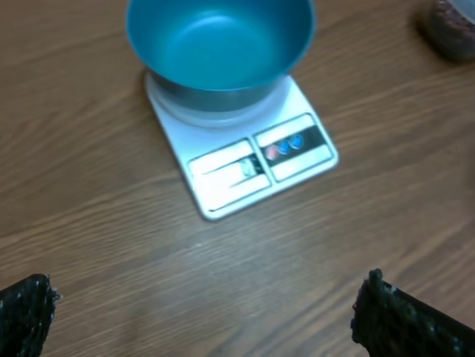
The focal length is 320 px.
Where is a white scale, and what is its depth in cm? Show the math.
Pixel: (251, 150)
Endpoints: (173, 151), (302, 94)
Size in the image = √((302 - 173)² + (151 - 94)²) = 141 px
Real size ≈ 15.1 cm
Depth = focal length · real size / size in the image = 320 · 15.1 / 141 = 34.3 cm
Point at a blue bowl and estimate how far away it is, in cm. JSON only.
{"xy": [219, 45], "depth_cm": 34.6}
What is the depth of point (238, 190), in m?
0.314
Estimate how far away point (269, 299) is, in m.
0.294
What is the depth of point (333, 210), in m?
0.324
